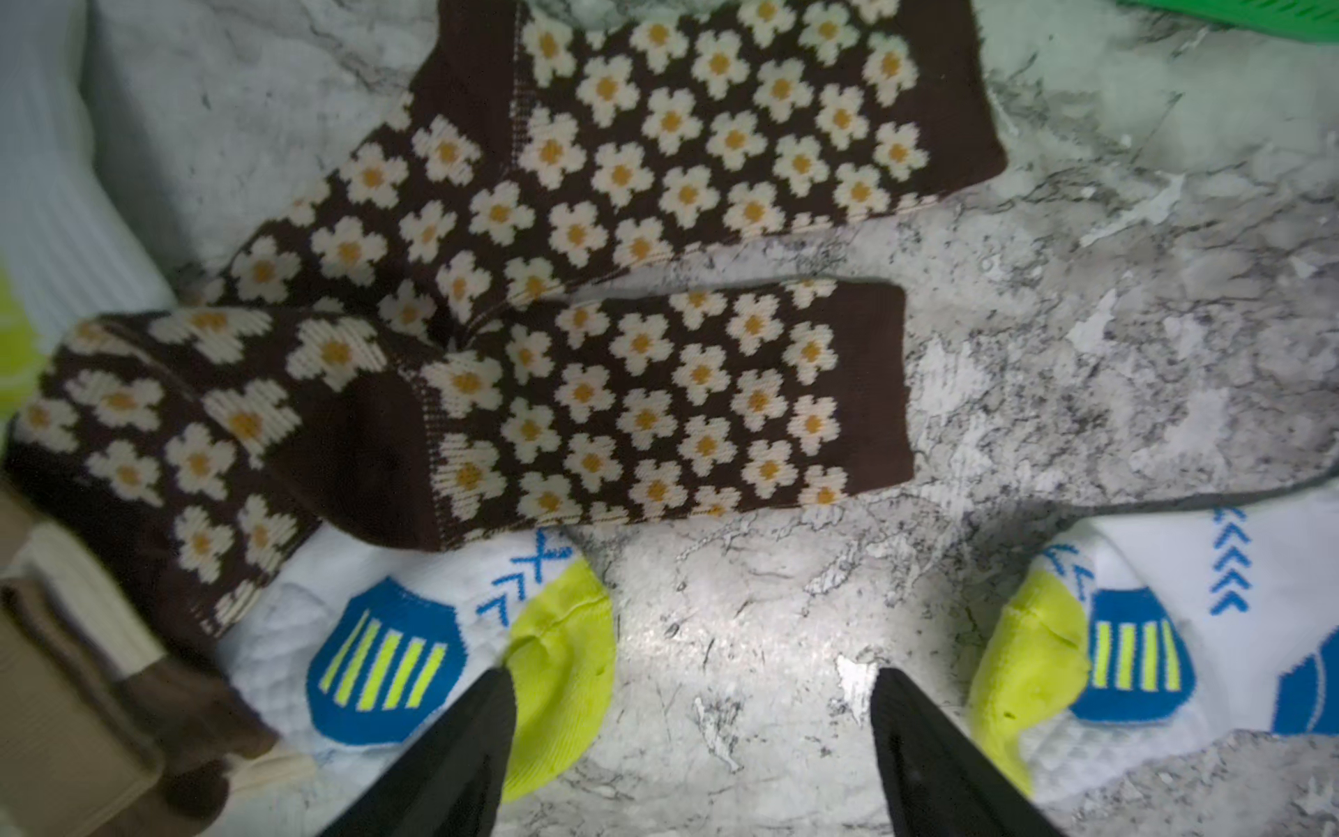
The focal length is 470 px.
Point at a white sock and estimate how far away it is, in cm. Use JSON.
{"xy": [1238, 570], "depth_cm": 17.7}
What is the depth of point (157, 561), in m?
0.138
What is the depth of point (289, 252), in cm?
15.0
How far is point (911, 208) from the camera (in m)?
0.164
